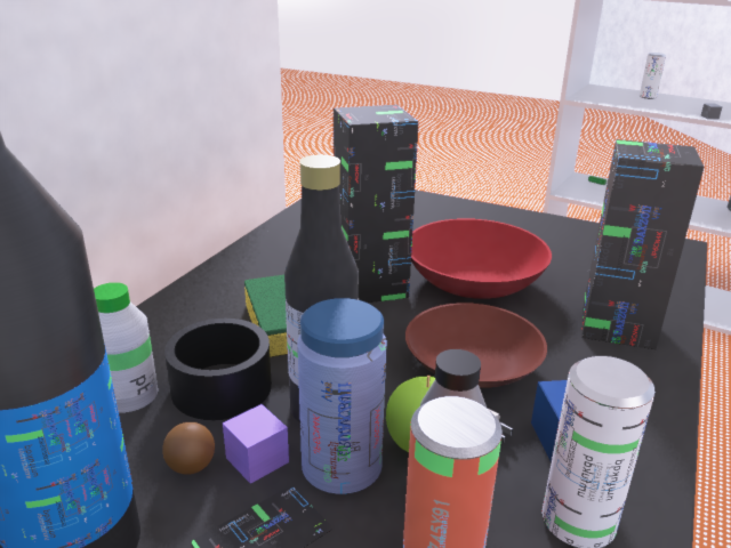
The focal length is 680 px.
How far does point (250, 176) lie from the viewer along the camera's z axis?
3.657 feet

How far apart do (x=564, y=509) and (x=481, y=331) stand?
263mm

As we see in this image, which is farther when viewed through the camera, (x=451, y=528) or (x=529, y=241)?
(x=529, y=241)

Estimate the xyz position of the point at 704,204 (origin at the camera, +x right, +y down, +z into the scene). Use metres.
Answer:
(1.095, -0.223, 2.182)

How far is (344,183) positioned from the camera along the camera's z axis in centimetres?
71.8

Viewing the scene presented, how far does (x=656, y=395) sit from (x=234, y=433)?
0.390 metres

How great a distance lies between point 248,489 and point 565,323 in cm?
39.8

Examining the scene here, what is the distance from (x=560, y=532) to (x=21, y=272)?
0.386m

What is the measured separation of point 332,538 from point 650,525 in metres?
0.234

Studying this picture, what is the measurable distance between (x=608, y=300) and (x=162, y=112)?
60.4cm

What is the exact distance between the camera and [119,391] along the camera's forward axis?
23.13 inches

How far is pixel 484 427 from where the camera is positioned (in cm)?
38.9

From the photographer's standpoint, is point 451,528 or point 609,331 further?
point 609,331

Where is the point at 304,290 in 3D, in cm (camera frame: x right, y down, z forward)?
(-4.7, 1.3, 52.4)

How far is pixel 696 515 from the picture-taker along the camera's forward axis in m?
1.464

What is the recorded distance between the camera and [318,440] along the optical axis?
19.40 inches

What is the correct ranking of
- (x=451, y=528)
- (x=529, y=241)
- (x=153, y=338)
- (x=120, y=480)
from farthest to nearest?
(x=529, y=241), (x=153, y=338), (x=120, y=480), (x=451, y=528)

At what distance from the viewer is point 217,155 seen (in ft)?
3.349

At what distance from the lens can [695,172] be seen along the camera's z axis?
0.612m

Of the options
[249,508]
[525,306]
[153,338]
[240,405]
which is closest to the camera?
[249,508]

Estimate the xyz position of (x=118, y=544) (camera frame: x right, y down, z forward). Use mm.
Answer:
(-164, 179, 448)

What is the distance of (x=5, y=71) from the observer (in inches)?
26.51

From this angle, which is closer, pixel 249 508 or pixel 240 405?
pixel 249 508
